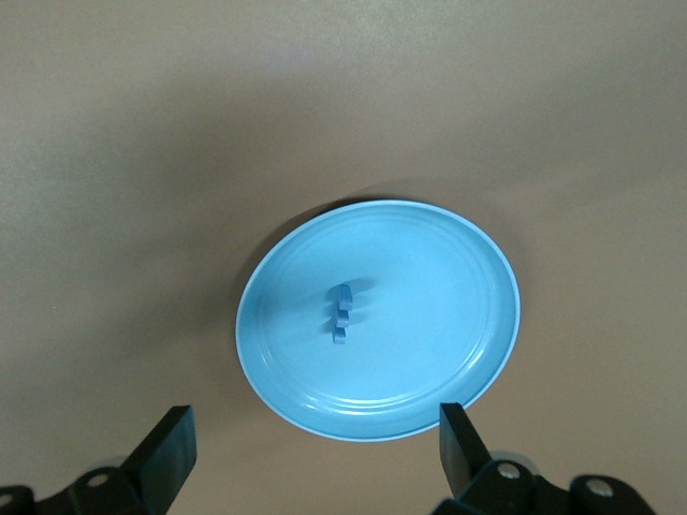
<question>Guess how far the blue letter at pixel (344,313) is from the lens. (in cm) No need to be exact. Spell it out.</question>
<answer>twenty-eight centimetres</answer>
<question>Measure how far the blue letter at pixel (344,313) and the spot at pixel (616,262) are from each other. (in cm) No need to be exact. Spell it out.</question>
<answer>twenty-one centimetres</answer>
<question>Is the spot at pixel (396,431) less than 20 centimetres from the camera? Return a boolean.</question>
<answer>false</answer>
